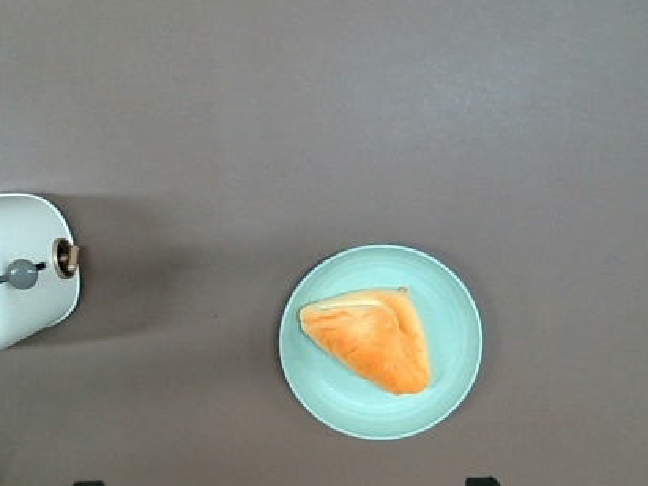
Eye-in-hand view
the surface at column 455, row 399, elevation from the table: 0.018 m
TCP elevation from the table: 0.456 m
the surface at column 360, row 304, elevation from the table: 0.025 m
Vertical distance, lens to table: 0.600 m
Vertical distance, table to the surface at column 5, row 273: 0.138 m
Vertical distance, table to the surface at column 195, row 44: 0.000 m
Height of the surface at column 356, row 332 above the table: 0.040 m
